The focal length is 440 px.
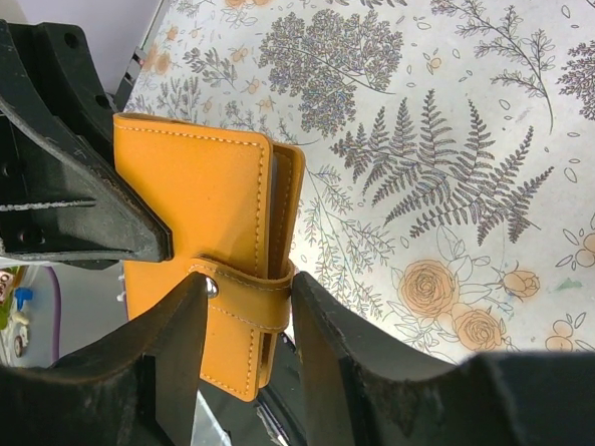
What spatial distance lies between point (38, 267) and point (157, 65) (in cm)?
42.9

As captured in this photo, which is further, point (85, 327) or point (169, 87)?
point (85, 327)

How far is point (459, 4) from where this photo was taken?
314mm

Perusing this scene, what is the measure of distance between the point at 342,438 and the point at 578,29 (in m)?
0.295

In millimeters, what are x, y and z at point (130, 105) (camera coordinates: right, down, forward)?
(-227, -160, 571)

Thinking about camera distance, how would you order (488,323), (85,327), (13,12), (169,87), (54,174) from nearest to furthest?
1. (54,174)
2. (13,12)
3. (488,323)
4. (169,87)
5. (85,327)

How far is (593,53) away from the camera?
265mm

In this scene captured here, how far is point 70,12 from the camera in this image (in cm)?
56.0

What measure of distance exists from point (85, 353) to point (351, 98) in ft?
1.052

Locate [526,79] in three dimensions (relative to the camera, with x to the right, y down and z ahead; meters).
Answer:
(0.140, -0.089, 0.284)

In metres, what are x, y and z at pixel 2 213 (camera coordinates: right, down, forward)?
(-0.127, -0.004, 0.173)

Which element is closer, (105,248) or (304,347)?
(304,347)

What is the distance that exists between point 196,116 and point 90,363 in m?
0.444

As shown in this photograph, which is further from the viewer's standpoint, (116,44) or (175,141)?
(116,44)

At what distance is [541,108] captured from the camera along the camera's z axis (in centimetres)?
27.8

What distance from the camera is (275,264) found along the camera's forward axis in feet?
0.509

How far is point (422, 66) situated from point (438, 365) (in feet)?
0.968

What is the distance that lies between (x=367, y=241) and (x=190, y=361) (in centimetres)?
24.5

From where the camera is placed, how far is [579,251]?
26.0cm

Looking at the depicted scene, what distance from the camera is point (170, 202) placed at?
0.523ft

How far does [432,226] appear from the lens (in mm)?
310

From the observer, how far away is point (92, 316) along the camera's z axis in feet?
1.919

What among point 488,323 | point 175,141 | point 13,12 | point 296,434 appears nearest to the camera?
point 175,141
